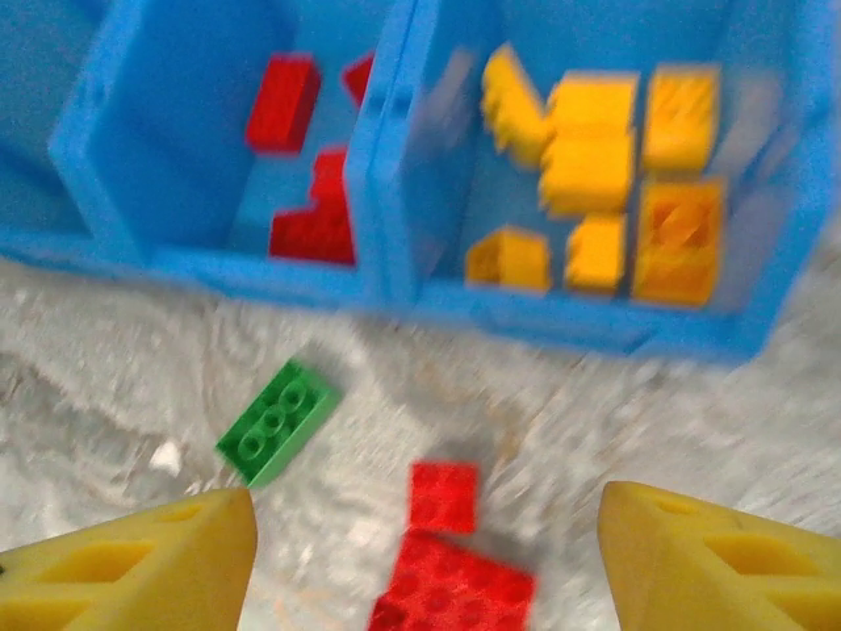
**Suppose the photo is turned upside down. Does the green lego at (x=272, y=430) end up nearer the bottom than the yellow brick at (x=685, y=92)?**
no

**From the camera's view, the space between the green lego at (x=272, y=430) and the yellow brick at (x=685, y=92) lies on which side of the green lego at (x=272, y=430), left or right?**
right

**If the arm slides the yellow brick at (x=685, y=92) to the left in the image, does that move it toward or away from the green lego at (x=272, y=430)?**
toward

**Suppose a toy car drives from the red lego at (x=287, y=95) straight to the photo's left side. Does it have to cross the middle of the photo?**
no

